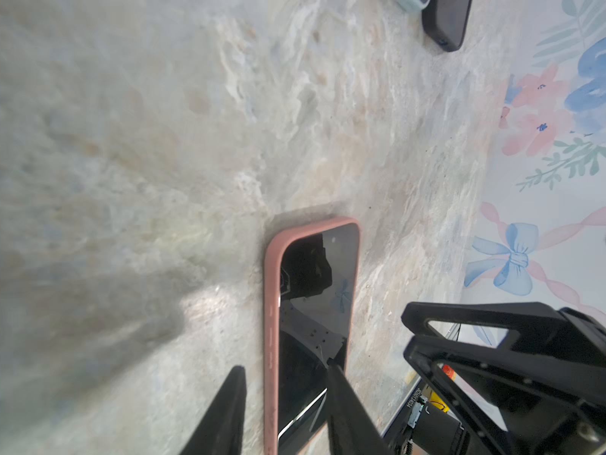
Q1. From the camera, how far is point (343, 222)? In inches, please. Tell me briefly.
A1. 6.1 inches, roughly.

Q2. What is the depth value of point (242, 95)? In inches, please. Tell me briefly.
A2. Around 4.0 inches.

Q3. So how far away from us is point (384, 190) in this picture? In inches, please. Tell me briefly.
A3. Close to 8.2 inches.

